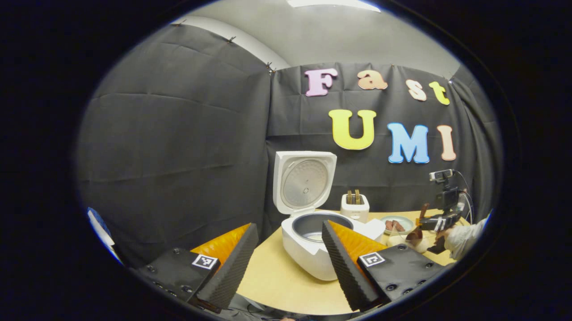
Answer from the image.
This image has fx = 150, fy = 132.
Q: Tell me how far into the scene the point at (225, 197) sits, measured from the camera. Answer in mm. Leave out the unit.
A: 855
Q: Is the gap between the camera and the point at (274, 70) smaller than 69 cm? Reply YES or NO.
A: NO.
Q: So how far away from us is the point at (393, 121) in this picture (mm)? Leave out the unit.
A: 803
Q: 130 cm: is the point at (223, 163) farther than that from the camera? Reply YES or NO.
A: NO.
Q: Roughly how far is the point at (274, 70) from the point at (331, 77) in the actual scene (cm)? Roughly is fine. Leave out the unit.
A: 67
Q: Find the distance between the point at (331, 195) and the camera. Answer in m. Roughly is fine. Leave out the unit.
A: 1.00
